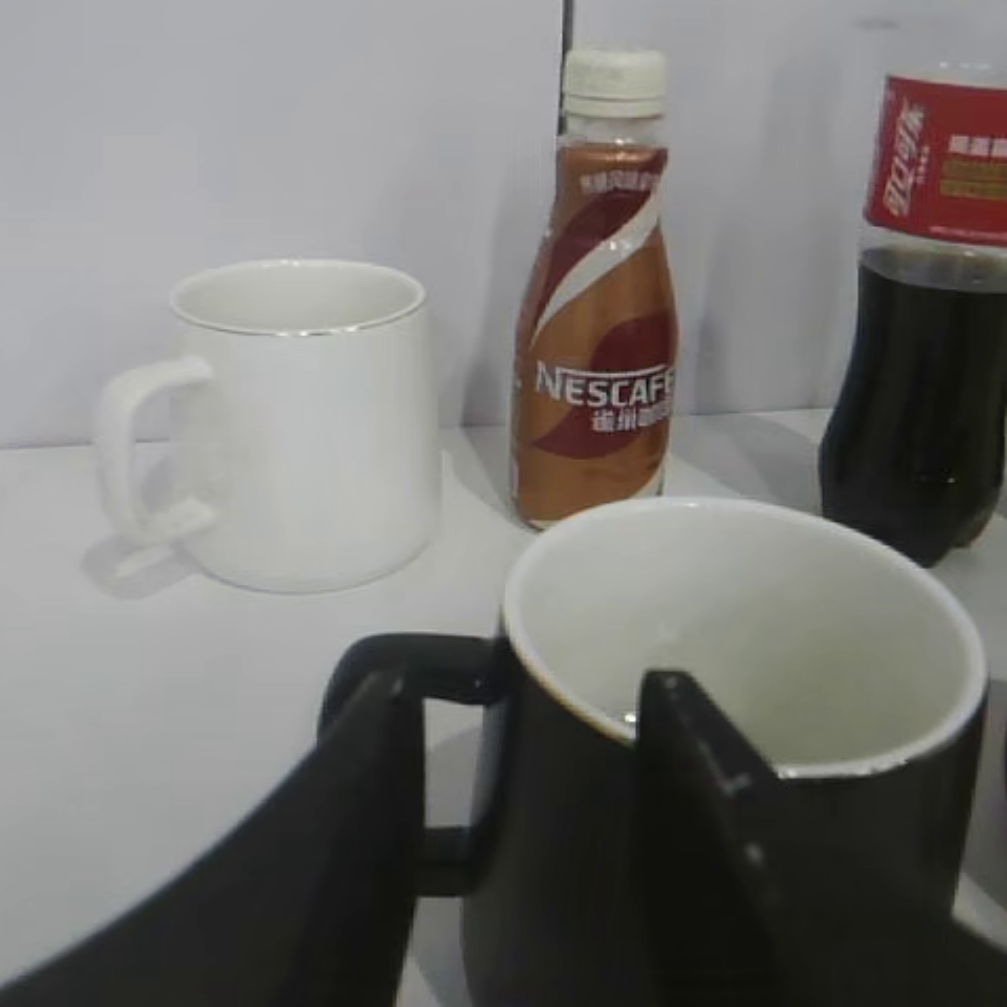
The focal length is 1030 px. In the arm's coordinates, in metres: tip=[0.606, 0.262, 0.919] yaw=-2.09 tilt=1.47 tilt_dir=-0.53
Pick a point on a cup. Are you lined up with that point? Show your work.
Cup: at (758, 619)
Where the gripper would land, going straight down: below the picture
Error right in the picture ≈ 0.051 m
Error up in the picture ≈ 0.081 m
Picture right, in the arm's axes = (cos(yaw), sin(yaw)) = (cos(-2.09), sin(-2.09)) = (-0.496, -0.868)
Picture up, in the arm's axes = (-sin(yaw), cos(yaw)) = (0.868, -0.496)
Move = error right * picture right + error up * picture up = 0.051 * (-0.496, -0.868) + 0.081 * (0.868, -0.496) = (0.045, -0.084) m
Goal = tip + move = (0.606, 0.262) + (0.045, -0.084) = (0.651, 0.178) m
Length of the move = sqrt(0.045^2 + (-0.084)^2) = 0.095 m
Lined up (within 0.02 m)? 0.095 >= 0.02, so no
